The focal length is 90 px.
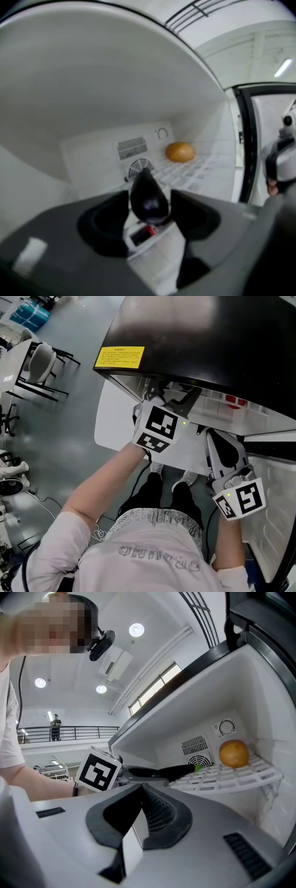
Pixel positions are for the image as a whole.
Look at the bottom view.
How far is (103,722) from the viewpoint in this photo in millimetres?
4651

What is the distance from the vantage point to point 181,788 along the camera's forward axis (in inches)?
6.57

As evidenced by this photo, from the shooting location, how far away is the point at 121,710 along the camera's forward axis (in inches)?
200.46

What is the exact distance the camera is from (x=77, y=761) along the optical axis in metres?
3.935

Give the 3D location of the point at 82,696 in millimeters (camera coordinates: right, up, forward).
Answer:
(-3645, 2496, 3902)

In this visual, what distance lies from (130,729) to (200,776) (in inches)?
8.17

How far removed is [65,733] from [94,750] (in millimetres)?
4747

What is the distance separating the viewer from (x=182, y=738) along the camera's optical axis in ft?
1.045

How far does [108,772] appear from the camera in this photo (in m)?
0.133

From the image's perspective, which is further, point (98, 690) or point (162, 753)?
point (98, 690)

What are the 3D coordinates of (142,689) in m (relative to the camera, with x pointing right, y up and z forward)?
(-0.257, 2.586, 4.094)

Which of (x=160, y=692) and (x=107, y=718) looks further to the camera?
(x=107, y=718)

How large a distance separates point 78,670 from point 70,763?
461.0 centimetres

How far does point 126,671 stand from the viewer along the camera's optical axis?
348.8 cm

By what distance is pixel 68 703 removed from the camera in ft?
10.895

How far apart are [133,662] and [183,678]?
4650 mm

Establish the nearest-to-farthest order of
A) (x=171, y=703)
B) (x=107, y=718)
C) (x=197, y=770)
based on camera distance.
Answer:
(x=171, y=703), (x=197, y=770), (x=107, y=718)
